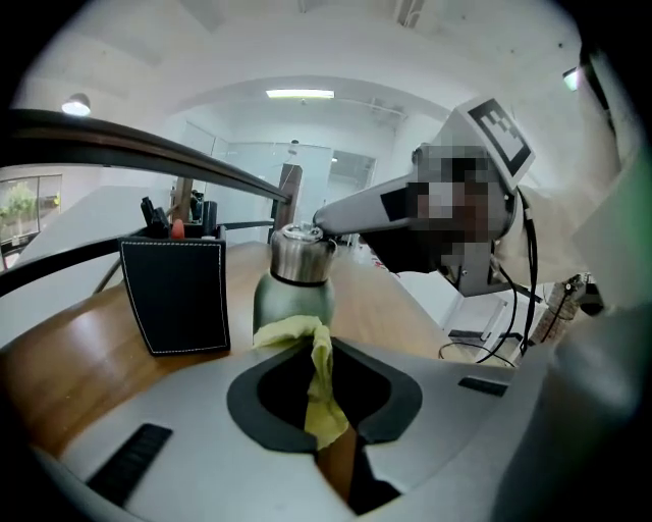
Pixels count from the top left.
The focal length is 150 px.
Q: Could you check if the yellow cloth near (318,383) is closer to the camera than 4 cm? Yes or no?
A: No.
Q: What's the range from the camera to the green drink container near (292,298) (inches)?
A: 4 in.
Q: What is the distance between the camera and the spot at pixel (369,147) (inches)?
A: 106 in.
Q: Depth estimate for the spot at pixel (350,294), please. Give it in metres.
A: 0.37 m.
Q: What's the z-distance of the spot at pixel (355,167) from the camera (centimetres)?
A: 373 cm.
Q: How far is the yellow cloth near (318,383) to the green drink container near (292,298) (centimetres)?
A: 6 cm.
